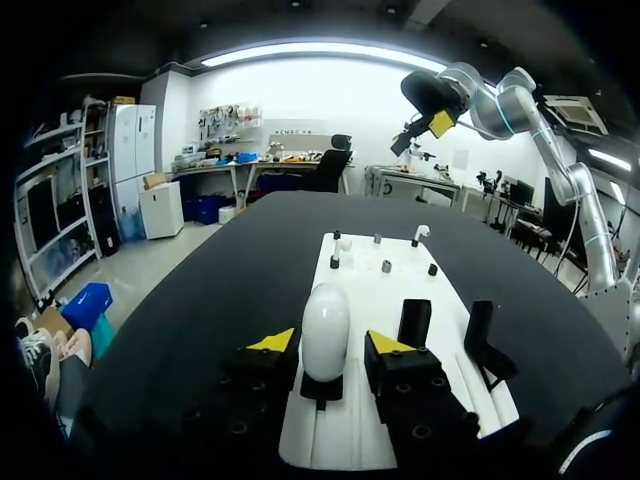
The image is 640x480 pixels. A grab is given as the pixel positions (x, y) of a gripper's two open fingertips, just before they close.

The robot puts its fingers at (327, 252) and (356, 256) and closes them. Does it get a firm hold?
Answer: Yes

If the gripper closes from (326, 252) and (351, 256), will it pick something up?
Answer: Yes

